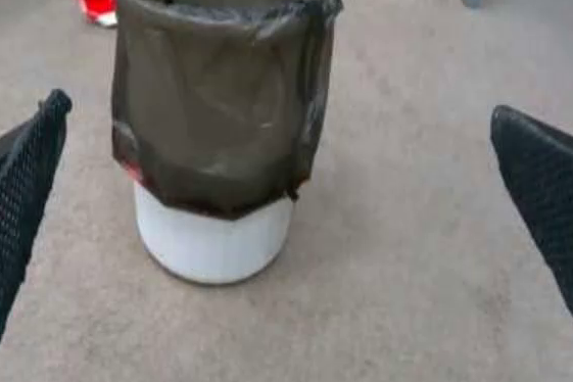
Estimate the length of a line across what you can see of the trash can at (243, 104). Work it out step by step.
Physical span ≈ 22.5 cm
Opposite edges: (112, 83), (324, 117)
Apparent span = √((324 - 112)² + (117 - 83)²) = 215 px
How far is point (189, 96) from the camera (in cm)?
46.2
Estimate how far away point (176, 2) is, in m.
0.647
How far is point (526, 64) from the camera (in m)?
1.099
